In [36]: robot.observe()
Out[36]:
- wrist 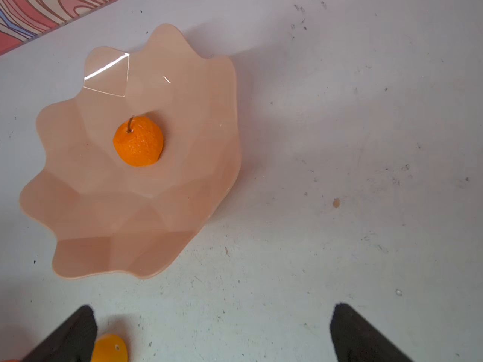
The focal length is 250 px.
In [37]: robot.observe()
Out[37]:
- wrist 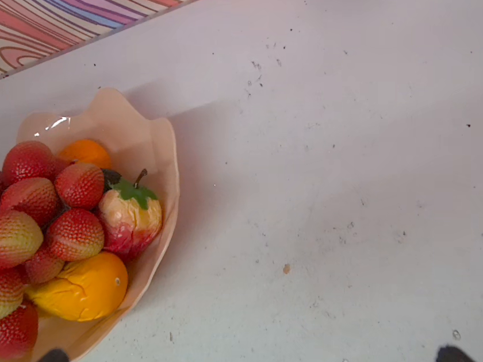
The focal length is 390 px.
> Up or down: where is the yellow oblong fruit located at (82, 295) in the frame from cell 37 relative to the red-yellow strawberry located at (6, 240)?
Down
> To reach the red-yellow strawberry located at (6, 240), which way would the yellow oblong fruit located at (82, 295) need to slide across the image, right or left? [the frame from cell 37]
Left
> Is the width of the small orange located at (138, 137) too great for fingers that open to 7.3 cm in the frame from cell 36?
No
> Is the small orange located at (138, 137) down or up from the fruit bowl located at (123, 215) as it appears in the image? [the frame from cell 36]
Up
